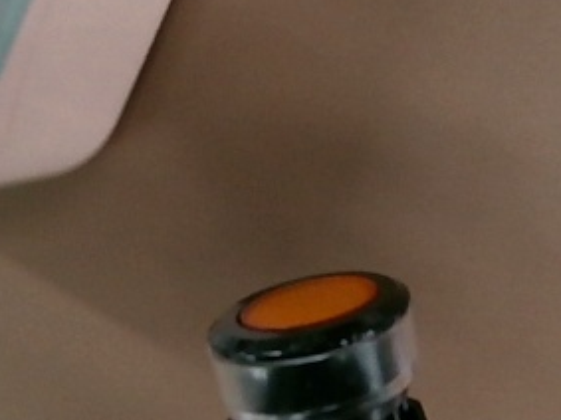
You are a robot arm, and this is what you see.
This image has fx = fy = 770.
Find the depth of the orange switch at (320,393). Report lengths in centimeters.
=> 11.9
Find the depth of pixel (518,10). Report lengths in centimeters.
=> 31.9
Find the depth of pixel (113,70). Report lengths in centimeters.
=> 34.3
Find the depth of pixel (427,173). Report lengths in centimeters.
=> 33.9
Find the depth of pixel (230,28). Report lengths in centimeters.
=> 36.5
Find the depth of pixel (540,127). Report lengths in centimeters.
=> 32.0
